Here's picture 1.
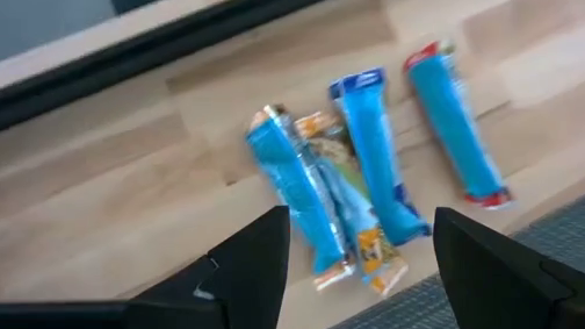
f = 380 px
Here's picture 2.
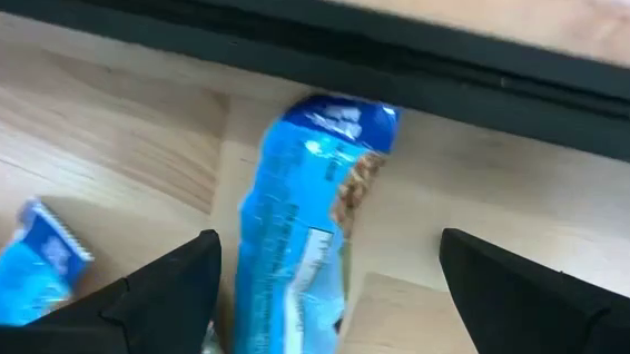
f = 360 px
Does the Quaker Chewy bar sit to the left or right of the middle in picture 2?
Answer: left
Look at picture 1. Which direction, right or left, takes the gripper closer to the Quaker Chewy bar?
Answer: right
